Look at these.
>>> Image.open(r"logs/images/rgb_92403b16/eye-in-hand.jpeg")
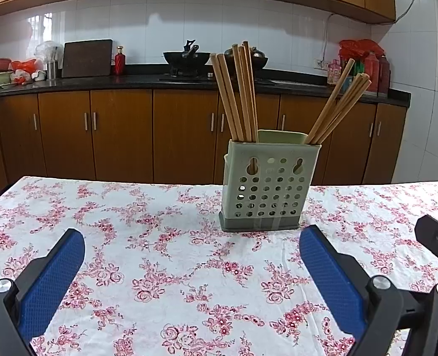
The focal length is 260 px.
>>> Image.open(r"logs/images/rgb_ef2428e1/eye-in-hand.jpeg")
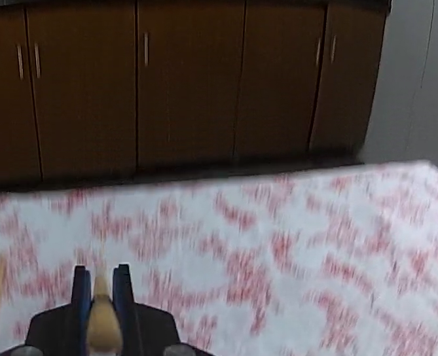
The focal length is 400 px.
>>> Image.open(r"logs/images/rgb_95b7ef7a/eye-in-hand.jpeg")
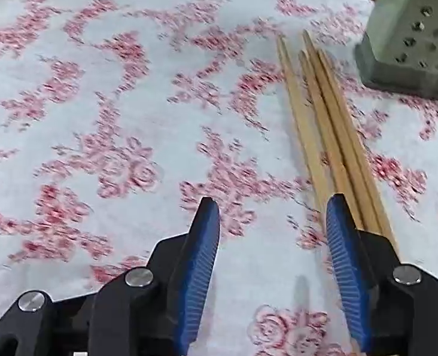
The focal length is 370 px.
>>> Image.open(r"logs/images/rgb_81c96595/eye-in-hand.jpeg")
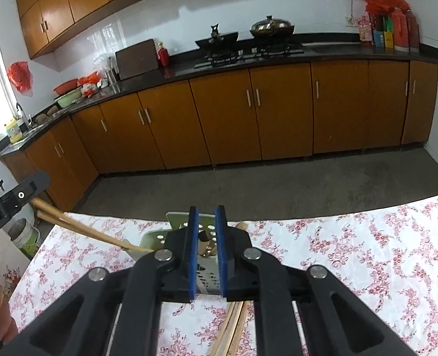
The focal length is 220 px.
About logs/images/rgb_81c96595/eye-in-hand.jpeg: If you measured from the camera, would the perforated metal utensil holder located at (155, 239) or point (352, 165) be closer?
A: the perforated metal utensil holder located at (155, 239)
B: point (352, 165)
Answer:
A
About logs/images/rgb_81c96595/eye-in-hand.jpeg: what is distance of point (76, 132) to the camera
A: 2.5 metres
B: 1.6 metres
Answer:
B
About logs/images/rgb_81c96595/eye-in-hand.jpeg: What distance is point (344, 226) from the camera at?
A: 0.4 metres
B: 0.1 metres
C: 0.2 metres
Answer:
A
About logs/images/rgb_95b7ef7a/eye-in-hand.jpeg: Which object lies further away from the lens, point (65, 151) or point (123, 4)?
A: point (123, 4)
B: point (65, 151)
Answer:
A
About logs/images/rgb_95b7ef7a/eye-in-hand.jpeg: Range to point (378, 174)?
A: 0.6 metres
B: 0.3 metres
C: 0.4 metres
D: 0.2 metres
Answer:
D
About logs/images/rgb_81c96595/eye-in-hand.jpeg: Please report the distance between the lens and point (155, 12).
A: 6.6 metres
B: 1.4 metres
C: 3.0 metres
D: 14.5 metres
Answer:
B
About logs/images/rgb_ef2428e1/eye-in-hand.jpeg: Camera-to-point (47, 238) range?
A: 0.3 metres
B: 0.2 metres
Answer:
A
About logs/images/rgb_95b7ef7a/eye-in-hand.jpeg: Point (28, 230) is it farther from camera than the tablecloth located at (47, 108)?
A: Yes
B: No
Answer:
B
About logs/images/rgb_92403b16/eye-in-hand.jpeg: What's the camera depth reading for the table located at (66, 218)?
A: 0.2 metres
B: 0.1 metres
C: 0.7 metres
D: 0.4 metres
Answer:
D
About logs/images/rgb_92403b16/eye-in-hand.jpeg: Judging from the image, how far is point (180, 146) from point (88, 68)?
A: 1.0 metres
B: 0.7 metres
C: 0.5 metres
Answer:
A
